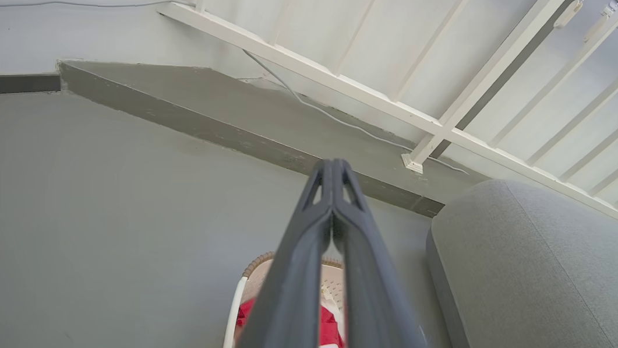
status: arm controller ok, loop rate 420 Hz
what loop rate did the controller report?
420 Hz

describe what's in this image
A grey two-finger gripper points over a basket holding red and white cloth on a grey floor, with a white railing, a loose cable and a grey upholstered piece nearby.

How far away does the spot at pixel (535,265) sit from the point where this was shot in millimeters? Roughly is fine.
472

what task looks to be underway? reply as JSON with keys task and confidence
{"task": "possibly reaching toward a basket with red and white cloth in it", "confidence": "low"}

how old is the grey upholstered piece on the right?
Can't tell from the photo.

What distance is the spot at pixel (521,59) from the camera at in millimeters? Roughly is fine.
890

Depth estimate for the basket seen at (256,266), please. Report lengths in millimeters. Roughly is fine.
436

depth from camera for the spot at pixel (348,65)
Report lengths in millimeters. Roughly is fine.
982

